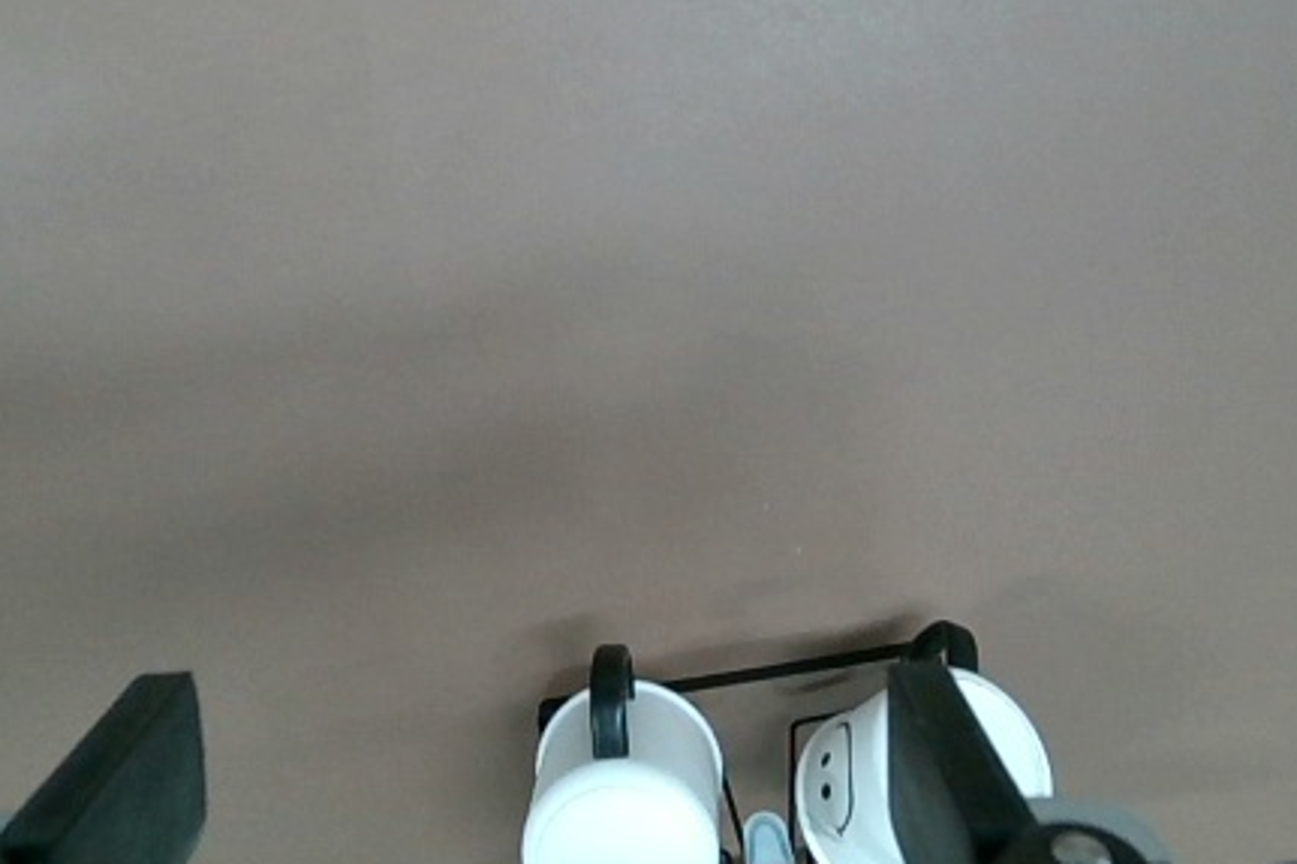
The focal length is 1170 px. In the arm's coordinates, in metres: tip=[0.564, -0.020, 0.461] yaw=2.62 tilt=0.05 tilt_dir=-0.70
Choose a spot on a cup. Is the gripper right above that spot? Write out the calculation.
Cup: at (621, 832)
Spot straight below the gripper: (635, 281)
Gap right in the picture: about -0.003 m
Gap up in the picture: about -0.221 m
Picture right, in the arm's axes = (cos(yaw), sin(yaw)) = (cos(2.62), sin(2.62)) = (-0.867, 0.498)
Picture up, in the arm's axes = (-sin(yaw), cos(yaw)) = (-0.498, -0.867)
Move = gap right * picture right + gap up * picture up = -0.003 * (-0.867, 0.498) + (-0.221) * (-0.498, -0.867) = (0.113, 0.190) m
Target = tip + move = (0.564, -0.020) + (0.113, 0.190) = (0.677, 0.170) m
Distance to move = sqrt(0.113^2 + 0.190^2) = 0.221 m
Lined up (within 0.02 m)? 0.221 >= 0.02, so no
